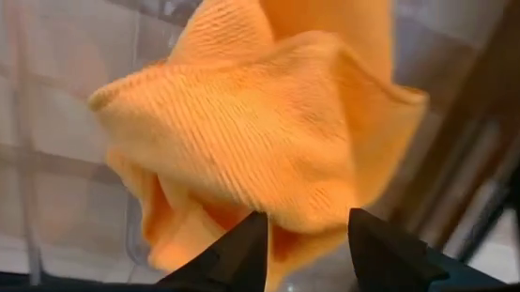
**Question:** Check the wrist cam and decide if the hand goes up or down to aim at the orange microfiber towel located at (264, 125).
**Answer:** Up

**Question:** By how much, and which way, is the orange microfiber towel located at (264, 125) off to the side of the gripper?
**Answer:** Left 0.018 metres

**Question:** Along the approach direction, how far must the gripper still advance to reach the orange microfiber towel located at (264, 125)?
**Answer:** 0.015 metres

